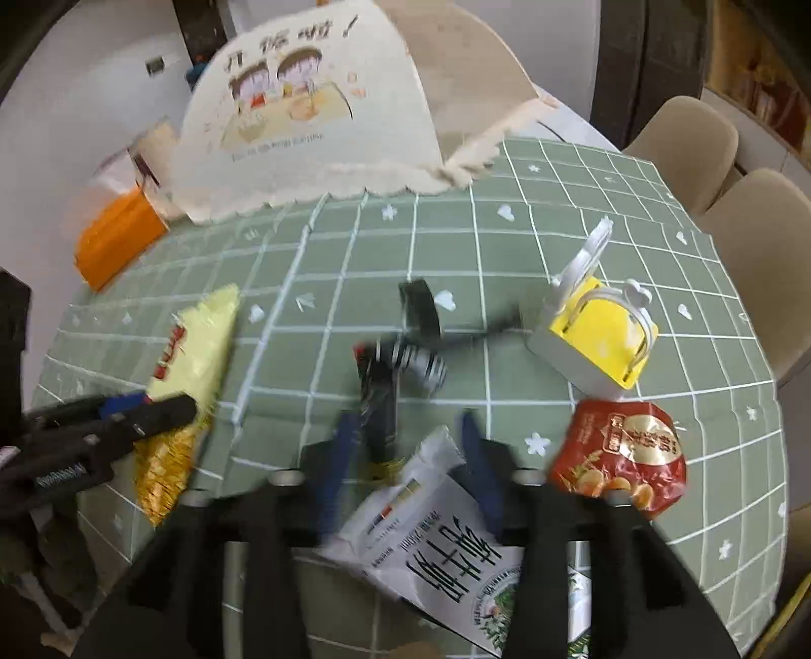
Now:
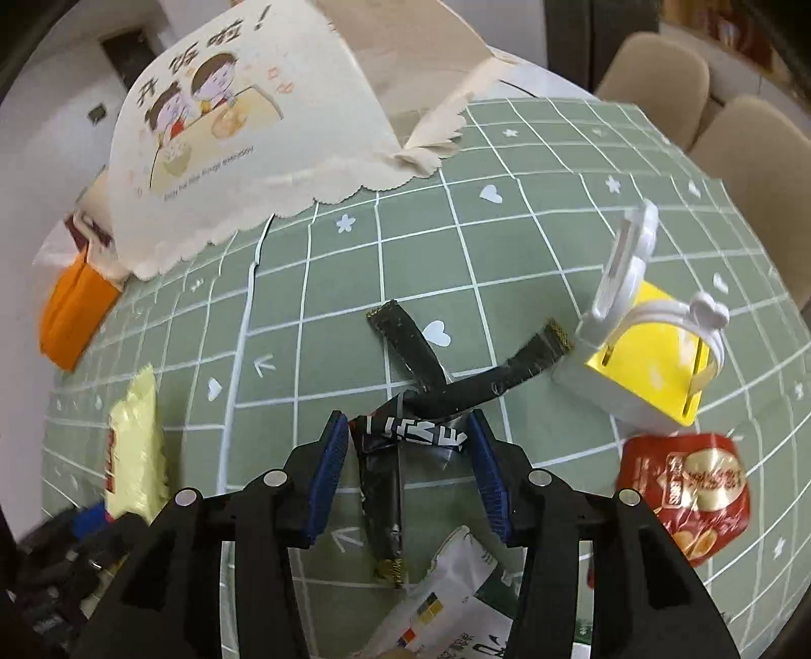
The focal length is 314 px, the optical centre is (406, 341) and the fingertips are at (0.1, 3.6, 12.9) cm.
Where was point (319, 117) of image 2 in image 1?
[382, 123]
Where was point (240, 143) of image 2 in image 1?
[311, 128]
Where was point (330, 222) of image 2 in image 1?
[376, 209]
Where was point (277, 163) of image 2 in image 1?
[339, 153]
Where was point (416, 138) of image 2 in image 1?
[456, 158]
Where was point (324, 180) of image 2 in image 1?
[375, 175]
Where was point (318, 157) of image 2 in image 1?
[374, 156]
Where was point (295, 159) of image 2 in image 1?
[354, 153]
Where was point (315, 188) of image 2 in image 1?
[367, 180]
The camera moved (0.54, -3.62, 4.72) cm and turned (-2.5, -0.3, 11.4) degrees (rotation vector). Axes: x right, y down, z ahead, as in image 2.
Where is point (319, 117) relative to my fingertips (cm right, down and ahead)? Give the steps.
Match in image 1: (382, 123)
Lens distortion: too large to triangulate
Depth by eye ≈ 20.1 cm
Right of the camera ≈ -7.1 cm
Down from the camera ≈ -18.3 cm
From the fingertips = (right, down, depth) - fingertips = (-7.1, -18.3, 20.1) - (0.1, 3.6, 12.9) = (-7.2, -21.9, 7.2) cm
Would the fingertips close on that exact spot? no
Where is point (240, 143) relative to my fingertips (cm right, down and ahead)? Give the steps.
Match in image 1: (311, 128)
Lens distortion: too large to triangulate
Depth by eye ≈ 20.6 cm
Right of the camera ≈ -14.6 cm
Down from the camera ≈ -17.3 cm
From the fingertips = (right, down, depth) - fingertips = (-14.6, -17.3, 20.6) - (0.1, 3.6, 12.9) = (-14.7, -20.9, 7.7) cm
Would the fingertips close on that exact spot? no
